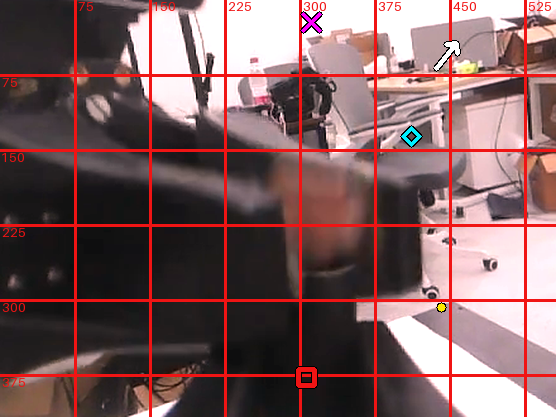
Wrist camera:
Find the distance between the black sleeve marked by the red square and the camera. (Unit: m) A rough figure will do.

Relative to the camera, the black sleeve marked by the red square sits at a depth of 0.1 metres.

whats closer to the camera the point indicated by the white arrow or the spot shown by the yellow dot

Between the spot shown by the yellow dot and the point indicated by the white arrow, the nearer to the camera turns out to be the spot shown by the yellow dot.

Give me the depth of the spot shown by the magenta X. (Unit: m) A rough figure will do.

From where the picture was taken, the spot shown by the magenta X is about 4.1 metres away.

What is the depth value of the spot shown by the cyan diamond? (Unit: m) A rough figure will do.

Looking through the camera, the spot shown by the cyan diamond is about 3.3 metres away.

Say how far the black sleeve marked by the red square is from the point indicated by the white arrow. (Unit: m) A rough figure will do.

The real-world distance between the black sleeve marked by the red square and the point indicated by the white arrow is approximately 3.8 metres.

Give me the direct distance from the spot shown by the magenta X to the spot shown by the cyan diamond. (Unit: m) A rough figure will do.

The spot shown by the cyan diamond lies at a distance from the spot shown by the magenta X of about 1.3 metres.

